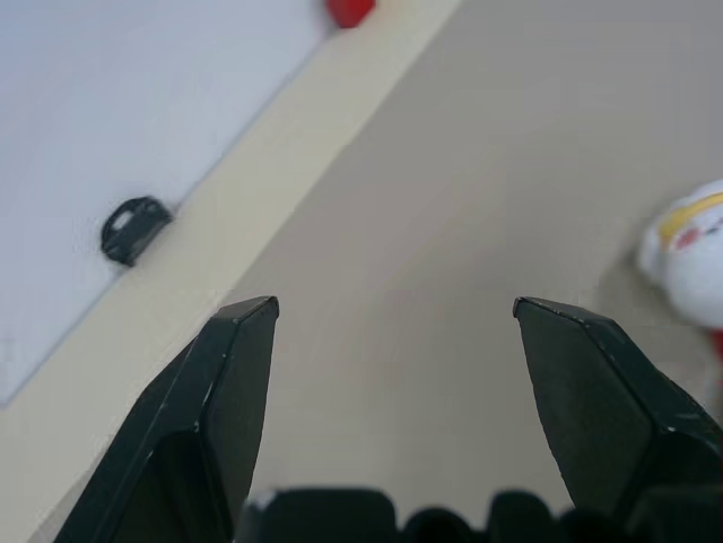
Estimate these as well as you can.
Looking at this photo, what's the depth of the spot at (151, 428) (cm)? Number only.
6.0

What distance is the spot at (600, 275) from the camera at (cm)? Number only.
23.9

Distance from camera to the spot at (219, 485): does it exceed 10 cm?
nope

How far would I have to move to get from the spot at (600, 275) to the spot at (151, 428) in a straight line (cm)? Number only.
23.9

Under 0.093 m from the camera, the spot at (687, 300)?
nope

